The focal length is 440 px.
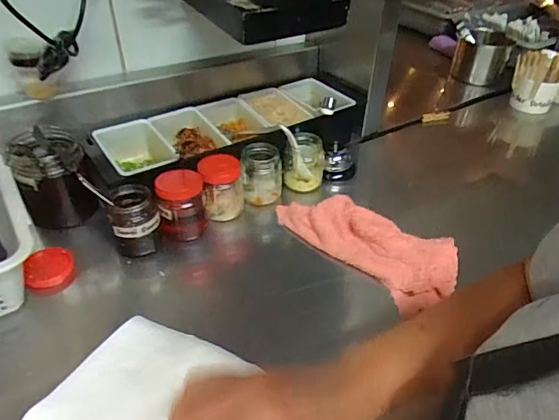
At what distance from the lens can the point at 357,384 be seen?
30.6 centimetres

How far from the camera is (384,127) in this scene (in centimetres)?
92.9

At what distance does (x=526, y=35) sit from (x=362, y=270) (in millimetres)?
887

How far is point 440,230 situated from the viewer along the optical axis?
1.16m

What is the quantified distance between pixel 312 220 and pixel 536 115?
2.314ft

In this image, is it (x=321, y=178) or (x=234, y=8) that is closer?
(x=234, y=8)

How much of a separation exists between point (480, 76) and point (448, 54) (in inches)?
10.50

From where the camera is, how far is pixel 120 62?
29.05 inches

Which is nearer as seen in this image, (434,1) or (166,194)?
(166,194)

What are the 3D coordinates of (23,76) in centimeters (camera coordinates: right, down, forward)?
(-35.9, -18.8, 64.3)

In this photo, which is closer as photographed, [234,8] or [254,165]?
[234,8]

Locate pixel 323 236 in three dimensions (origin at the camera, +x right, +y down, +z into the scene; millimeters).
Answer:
(67, 41, 654)

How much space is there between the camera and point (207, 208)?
26.56 inches

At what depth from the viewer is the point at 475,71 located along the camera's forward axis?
1.10m

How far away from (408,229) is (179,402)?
3.112 feet

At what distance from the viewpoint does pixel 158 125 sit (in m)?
0.77

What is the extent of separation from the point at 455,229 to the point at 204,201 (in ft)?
2.59

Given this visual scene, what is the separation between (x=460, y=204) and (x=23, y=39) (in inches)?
40.43

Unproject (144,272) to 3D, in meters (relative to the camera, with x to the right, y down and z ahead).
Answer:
(-0.191, 0.089, 0.636)

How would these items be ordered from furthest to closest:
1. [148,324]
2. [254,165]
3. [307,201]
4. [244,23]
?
[307,201]
[254,165]
[244,23]
[148,324]

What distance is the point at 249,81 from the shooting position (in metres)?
0.89

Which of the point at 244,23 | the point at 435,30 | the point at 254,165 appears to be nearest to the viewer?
the point at 244,23

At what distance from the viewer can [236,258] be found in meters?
0.73
